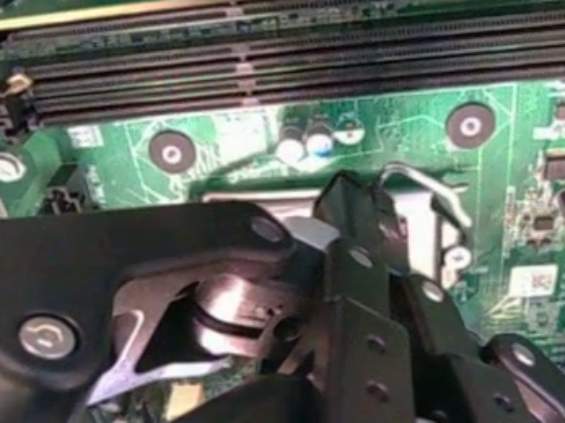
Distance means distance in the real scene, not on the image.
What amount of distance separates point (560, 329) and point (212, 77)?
130 millimetres

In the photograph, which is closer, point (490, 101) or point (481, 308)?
point (490, 101)

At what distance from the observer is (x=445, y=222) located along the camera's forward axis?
0.174 meters

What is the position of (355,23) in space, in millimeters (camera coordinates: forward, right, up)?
(148, 17, 42)

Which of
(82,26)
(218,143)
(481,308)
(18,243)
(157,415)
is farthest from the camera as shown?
(157,415)

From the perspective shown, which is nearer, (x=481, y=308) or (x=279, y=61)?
(x=279, y=61)

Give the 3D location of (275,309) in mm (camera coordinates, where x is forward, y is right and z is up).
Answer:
(112, -1, -17)

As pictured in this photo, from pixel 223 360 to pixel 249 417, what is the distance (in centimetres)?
3.4

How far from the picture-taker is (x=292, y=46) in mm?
146

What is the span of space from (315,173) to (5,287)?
105 millimetres

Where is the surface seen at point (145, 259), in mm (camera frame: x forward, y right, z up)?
(92, -19, -7)

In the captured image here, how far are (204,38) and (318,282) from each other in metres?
0.068

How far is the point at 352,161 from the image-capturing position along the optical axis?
0.168 meters

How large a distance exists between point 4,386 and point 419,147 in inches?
4.81

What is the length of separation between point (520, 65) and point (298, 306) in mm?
79

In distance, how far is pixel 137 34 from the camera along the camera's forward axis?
152 millimetres

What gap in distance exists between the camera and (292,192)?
0.565 ft

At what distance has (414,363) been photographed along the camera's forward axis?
0.352 feet

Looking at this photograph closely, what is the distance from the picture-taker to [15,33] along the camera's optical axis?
0.147m

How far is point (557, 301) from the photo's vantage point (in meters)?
0.189

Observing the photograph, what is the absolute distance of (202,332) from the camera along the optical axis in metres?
0.111

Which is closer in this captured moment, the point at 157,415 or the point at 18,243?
the point at 18,243

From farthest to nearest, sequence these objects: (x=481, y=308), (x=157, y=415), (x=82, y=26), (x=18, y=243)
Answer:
(x=157, y=415)
(x=481, y=308)
(x=82, y=26)
(x=18, y=243)
